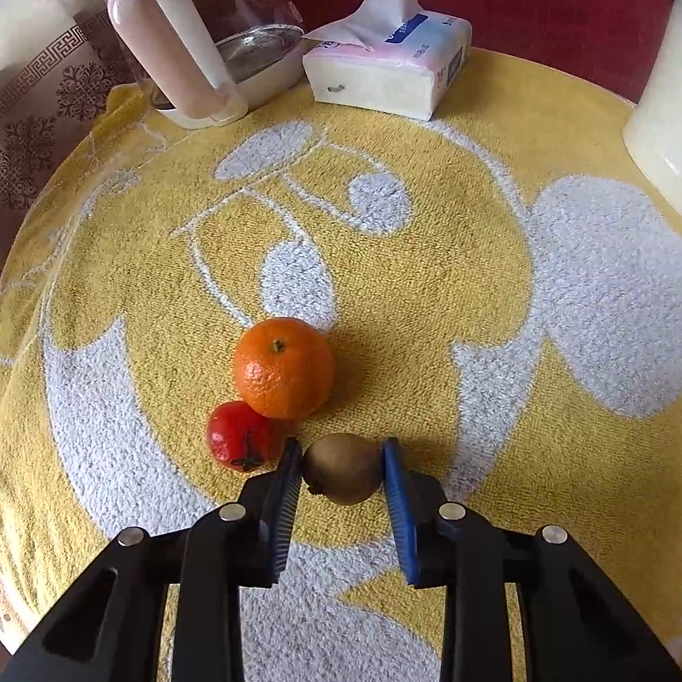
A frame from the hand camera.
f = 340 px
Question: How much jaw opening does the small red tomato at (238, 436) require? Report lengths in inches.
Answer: 1.2in.

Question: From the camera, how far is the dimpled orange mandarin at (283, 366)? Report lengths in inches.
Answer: 4.7in.

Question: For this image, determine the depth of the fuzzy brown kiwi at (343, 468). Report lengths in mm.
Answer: 113mm.

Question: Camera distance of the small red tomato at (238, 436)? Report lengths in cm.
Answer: 12.6cm.

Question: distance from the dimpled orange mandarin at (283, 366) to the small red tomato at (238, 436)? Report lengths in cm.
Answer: 3.4cm.

